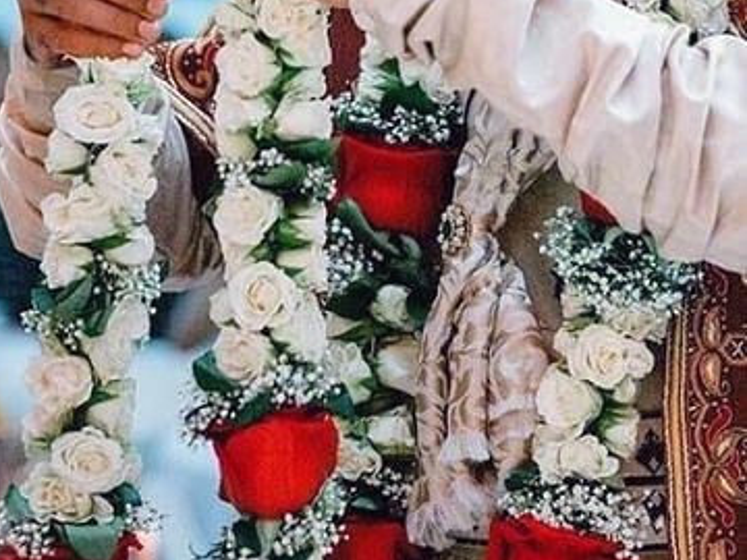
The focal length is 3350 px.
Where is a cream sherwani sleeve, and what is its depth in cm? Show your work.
Pixel: (38, 183)
Edges: (1, 115), (216, 256)
Size in pixels = sqrt((216 - 1)^2 + (256 - 115)^2) = 257 px
Actual size ≈ 14.6 cm
Distance = focal length * actual size / size in pixels = 3350 * 14.6 / 257 = 190.3 cm
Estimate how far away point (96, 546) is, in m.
1.764
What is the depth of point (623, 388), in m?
1.708
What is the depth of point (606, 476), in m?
1.708
